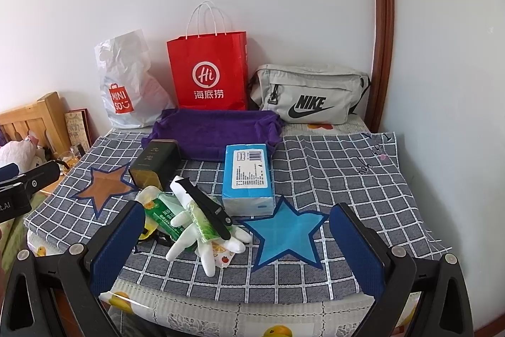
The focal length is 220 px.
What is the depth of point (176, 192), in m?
0.402
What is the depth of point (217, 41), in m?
0.593
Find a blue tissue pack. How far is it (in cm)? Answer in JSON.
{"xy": [248, 179], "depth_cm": 40.1}
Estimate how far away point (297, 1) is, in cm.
60.9
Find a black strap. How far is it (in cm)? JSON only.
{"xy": [208, 206], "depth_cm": 35.5}
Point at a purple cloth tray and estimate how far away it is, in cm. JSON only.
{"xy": [213, 131], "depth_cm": 65.9}
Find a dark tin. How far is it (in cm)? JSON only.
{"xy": [156, 167], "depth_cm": 44.0}
